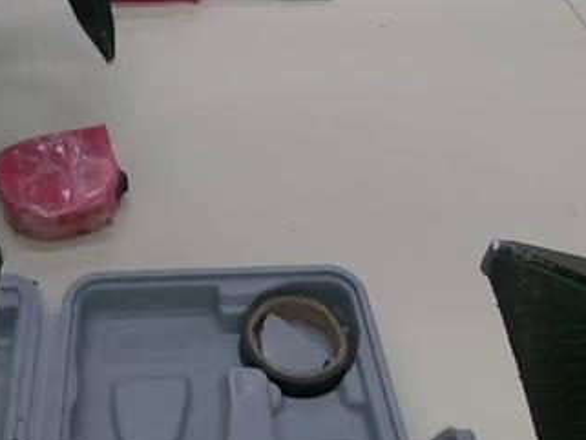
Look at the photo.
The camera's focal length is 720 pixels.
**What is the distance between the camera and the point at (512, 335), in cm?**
10.1 cm

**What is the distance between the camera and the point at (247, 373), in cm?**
26.3 cm

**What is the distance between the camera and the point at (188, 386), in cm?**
26.6 cm

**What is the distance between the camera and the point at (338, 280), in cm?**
29.3 cm

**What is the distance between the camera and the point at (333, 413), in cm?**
26.4 cm

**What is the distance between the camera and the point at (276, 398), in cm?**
26.3 cm

